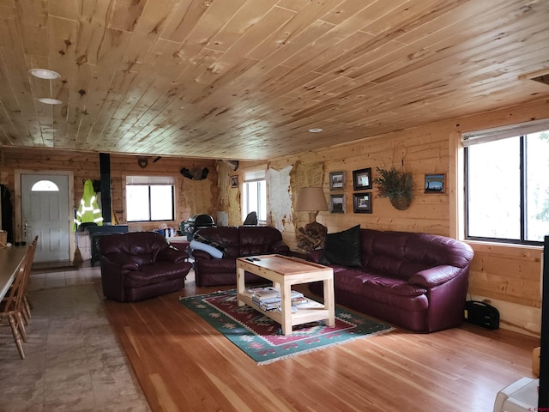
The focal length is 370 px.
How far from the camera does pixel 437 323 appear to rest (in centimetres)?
369

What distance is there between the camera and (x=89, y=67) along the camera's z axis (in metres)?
2.43

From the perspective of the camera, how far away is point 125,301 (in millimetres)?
4855

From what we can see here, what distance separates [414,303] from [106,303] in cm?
380

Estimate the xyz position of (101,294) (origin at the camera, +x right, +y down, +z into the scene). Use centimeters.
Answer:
(-249, 128, 534)

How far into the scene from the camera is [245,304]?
461 cm

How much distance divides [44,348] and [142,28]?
304cm

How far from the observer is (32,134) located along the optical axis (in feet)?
15.6

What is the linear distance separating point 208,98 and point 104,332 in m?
2.58

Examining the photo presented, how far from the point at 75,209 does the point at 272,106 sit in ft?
21.5

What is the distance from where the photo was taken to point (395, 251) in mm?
4590

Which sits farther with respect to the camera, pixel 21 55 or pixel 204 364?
pixel 204 364

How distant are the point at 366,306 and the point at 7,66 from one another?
3.89 m

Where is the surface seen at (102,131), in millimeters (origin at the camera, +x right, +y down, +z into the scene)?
(-2145, -925, 4621)

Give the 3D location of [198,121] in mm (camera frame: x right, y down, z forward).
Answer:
(-838, -933, 4090)

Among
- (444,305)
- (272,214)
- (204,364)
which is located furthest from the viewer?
(272,214)

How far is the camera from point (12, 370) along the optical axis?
2.96m

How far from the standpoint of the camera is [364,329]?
12.4 ft

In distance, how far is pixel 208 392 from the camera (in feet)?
8.46

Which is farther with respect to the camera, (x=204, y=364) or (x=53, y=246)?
(x=53, y=246)

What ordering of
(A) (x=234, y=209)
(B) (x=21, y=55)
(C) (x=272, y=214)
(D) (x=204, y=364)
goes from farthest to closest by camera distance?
(A) (x=234, y=209)
(C) (x=272, y=214)
(D) (x=204, y=364)
(B) (x=21, y=55)

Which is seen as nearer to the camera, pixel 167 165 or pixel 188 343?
pixel 188 343

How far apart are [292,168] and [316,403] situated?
5.05m
